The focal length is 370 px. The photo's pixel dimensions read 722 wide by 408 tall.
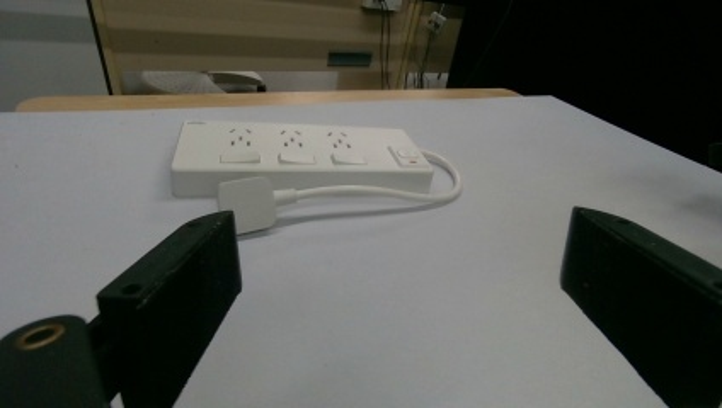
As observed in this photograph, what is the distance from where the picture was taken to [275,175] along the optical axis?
0.288m

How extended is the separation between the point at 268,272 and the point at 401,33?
65.09 inches

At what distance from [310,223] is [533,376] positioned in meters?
0.174

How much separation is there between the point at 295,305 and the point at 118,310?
0.161 meters

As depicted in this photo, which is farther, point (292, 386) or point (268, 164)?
point (268, 164)

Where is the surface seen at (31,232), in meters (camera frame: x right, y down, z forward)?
(-0.204, 0.017, 0.227)

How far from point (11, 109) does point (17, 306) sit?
1358mm

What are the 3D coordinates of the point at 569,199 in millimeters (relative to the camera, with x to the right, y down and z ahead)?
(215, -5, 381)

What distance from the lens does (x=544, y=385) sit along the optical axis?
20.0cm

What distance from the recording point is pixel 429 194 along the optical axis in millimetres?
333

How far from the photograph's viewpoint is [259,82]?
208.6 cm

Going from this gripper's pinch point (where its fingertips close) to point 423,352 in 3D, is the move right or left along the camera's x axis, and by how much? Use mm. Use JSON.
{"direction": "right", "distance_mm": 25}

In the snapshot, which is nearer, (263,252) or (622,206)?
(263,252)

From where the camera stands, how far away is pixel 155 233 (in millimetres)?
244

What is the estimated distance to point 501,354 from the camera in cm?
21.2

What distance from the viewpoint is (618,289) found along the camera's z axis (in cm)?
7.9

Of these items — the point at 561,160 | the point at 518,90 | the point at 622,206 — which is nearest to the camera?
the point at 622,206

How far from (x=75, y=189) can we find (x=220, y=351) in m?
0.179

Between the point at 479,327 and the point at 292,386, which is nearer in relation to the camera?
the point at 292,386

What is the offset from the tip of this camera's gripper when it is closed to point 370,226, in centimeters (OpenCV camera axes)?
(-0.3, 1.0, 17.5)

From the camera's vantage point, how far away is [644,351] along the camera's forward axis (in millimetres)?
74

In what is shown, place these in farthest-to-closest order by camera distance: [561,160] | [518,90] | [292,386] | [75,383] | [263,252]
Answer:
1. [518,90]
2. [561,160]
3. [263,252]
4. [292,386]
5. [75,383]

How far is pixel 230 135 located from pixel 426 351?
0.236m

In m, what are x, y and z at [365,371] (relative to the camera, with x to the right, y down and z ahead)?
(0.002, 0.086, 0.190)

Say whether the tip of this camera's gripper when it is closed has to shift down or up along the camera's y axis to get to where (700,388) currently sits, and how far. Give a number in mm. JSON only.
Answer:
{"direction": "down", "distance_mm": 24}

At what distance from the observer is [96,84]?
1.203 meters

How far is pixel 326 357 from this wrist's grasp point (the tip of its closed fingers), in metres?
0.111
